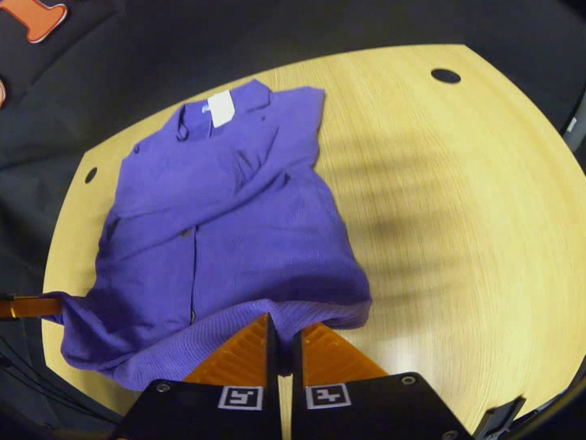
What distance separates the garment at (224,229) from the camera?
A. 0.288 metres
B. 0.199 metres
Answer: A
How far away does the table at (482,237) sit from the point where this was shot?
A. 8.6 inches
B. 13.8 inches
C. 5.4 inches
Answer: A
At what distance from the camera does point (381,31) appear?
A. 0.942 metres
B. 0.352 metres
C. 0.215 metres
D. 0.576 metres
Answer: B
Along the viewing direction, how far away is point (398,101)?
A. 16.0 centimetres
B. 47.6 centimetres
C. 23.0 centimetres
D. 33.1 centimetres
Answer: D
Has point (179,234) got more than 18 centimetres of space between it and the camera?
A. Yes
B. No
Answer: A
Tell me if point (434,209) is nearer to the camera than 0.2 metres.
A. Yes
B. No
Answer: B
